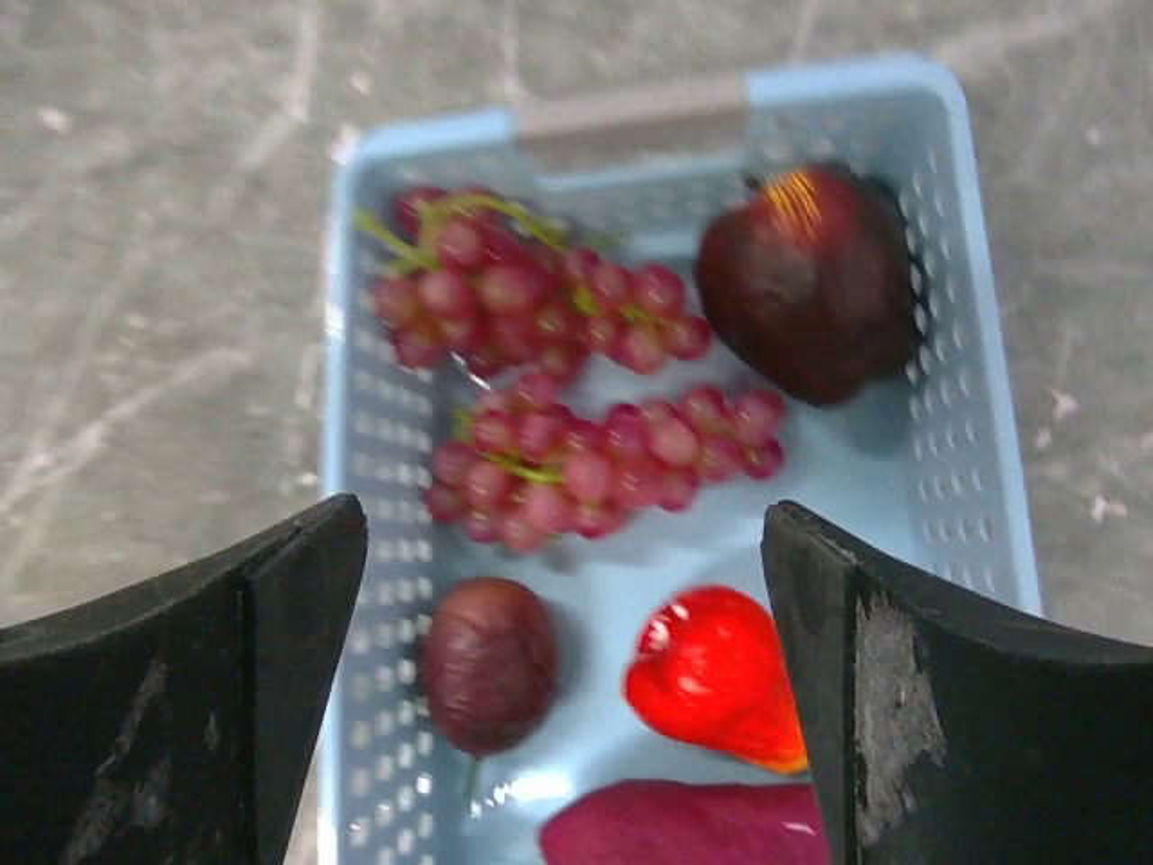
### Does the food @ (802, 269) measure less than 10 centimeters from side to side?
Yes

### So how far away from us is the light blue tray in this picture?
The estimated depth of the light blue tray from the camera is 26.7 centimeters.

